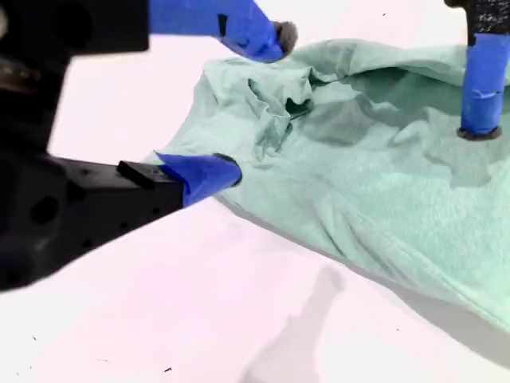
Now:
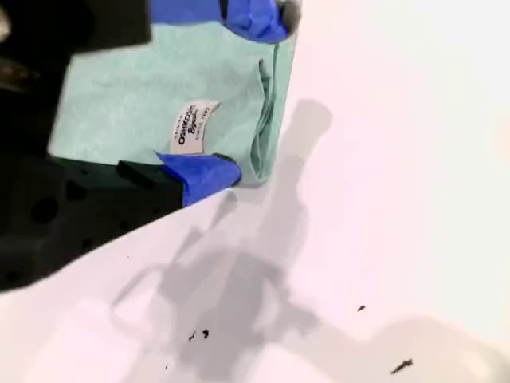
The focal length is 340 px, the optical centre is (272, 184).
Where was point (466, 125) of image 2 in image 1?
out of view
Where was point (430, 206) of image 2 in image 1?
out of view
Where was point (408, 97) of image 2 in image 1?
out of view
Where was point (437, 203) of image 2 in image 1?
out of view
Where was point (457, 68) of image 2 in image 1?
out of view
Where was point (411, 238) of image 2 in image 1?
out of view
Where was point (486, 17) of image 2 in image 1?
out of view
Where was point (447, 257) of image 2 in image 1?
out of view
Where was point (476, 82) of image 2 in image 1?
out of view
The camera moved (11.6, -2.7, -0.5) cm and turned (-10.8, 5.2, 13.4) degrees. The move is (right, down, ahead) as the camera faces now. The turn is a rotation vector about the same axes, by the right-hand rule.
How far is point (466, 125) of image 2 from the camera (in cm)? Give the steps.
Match in image 1: out of view, so can't triangulate
Estimated depth ≈ 10.8 cm
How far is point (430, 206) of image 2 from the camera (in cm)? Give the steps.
Match in image 1: out of view, so can't triangulate
Estimated depth ≈ 11.0 cm
